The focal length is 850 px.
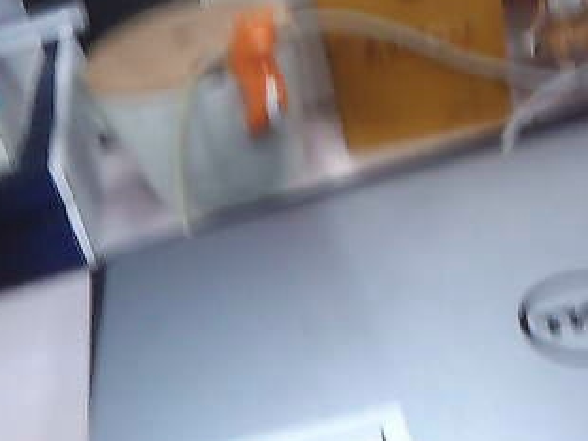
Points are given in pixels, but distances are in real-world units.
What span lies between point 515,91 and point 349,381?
21.0cm

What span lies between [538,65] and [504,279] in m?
0.164

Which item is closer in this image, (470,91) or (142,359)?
(142,359)

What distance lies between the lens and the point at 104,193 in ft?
1.520

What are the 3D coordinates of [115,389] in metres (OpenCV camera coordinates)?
(-0.060, 0.057, 0.286)

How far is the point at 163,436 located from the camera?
26.2cm

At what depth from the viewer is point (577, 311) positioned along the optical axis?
0.266 metres

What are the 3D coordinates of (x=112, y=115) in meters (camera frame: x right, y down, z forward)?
(-0.083, -0.047, 0.391)

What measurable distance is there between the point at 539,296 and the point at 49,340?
8.06 inches

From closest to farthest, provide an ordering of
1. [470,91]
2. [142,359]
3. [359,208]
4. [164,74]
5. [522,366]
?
[522,366] → [142,359] → [359,208] → [164,74] → [470,91]

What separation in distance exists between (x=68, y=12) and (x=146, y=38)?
0.124 feet

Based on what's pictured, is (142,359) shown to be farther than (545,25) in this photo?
No

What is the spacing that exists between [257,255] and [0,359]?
121 mm

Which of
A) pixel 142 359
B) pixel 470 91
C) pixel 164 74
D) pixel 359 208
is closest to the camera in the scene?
pixel 142 359

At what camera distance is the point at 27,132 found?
436mm

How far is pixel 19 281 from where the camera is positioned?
401 millimetres

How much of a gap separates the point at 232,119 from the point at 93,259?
0.096 m

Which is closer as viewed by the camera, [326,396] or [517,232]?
[326,396]

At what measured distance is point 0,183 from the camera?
1.289ft

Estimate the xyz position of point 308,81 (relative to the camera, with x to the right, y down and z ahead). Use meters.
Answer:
(0.007, -0.072, 0.454)

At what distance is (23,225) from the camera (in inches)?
15.58

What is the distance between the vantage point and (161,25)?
423mm

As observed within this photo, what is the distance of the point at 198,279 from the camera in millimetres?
329
